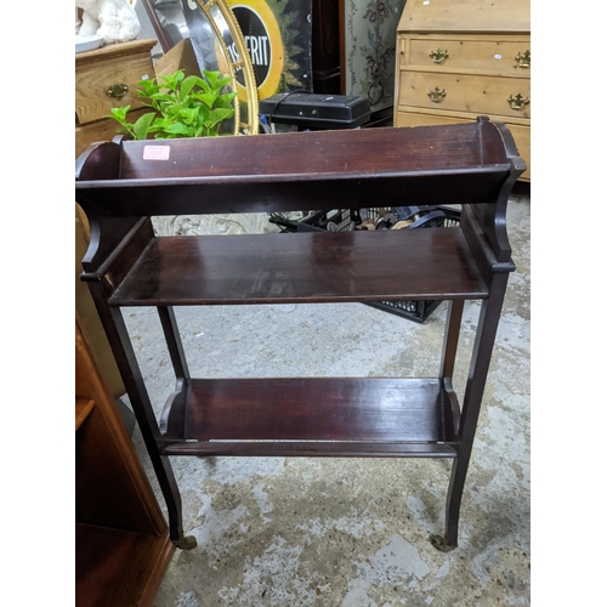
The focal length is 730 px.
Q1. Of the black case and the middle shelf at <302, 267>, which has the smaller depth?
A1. the middle shelf

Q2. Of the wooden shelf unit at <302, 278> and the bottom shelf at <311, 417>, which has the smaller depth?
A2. the wooden shelf unit

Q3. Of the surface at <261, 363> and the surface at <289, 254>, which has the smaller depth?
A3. the surface at <289, 254>

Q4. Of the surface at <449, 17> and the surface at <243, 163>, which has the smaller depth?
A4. the surface at <243, 163>

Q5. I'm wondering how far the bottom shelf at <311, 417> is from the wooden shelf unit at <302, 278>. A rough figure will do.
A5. 0.4 meters

